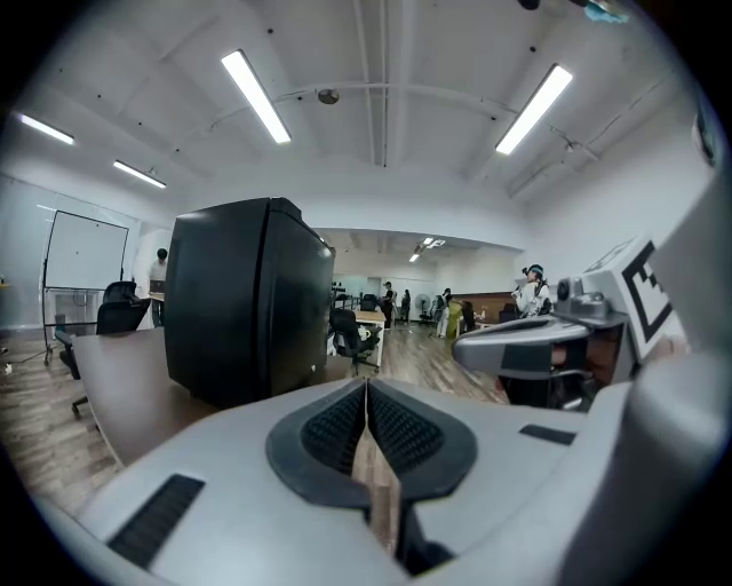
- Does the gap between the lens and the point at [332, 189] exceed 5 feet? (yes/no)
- Yes
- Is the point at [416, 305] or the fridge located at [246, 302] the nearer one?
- The fridge located at [246, 302]
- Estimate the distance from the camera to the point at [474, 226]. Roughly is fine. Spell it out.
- Nine feet
